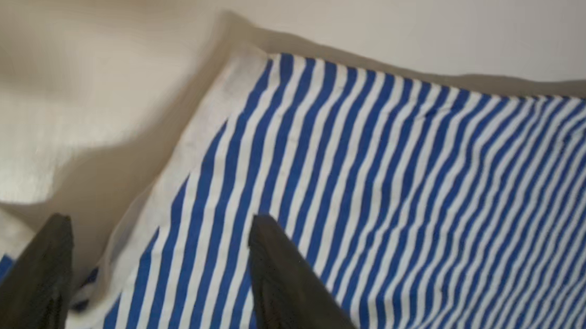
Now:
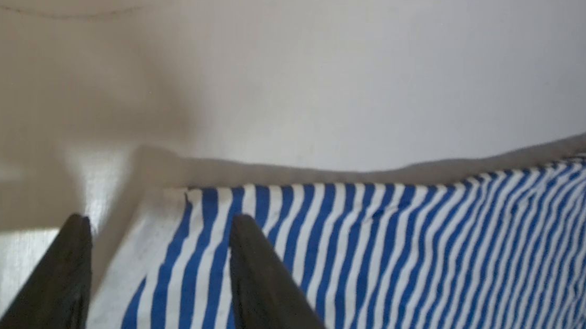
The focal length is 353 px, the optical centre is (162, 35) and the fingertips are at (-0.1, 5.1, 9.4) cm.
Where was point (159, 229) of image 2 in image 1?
[245, 74]
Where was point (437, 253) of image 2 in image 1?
[483, 165]
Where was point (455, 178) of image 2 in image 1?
[510, 92]
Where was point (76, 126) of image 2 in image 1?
out of view
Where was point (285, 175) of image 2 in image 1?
[351, 60]
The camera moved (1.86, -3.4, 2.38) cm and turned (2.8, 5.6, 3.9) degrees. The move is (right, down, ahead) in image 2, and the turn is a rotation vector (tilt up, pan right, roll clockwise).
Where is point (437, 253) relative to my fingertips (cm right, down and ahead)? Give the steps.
In image 1: (483, 165)
Lens distortion: small
Without the rotation = (483, 165) rotated by (-2.8, -5.6, -3.9) degrees = (437, 154)
Disparity in y = 154 - 253 = -99 px
Pixels from centre = 154 - 35 = 119 px
Depth = (focal length * move down - pixels from centre * move ahead) / disparity = (353 * (-3.4) - 119 * 2.38) / (-99) = (-1200.2 - 283.22) / (-99) = -1483.42 / (-99) = 15.0 cm
Right of the camera: about 11.8 cm
Down from the camera: about 8.8 cm
Offset = (right, down, depth) - fingertips = (11.8, 8.8, 15.0) - (-0.1, 5.1, 9.4) = (11.9, 3.7, 5.6) cm
Between the fingers? no
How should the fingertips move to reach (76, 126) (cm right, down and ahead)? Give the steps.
In image 1: out of view, so can't triangulate
Depth: about 9.7 cm
Right of the camera = (x - centre x) * depth / focal length = (76 - 162) * 9.7 / 353 = -2.4 cm
Down from the camera = (y - centre y) * depth / focal length = (126 - 35) * 9.7 / 353 = 2.5 cm
Offset = (right, down, depth) - fingertips = (-2.4, 2.5, 9.7) - (-0.1, 5.1, 9.4) = (-2.3, -2.6, 0.3) cm
Between the fingers? no
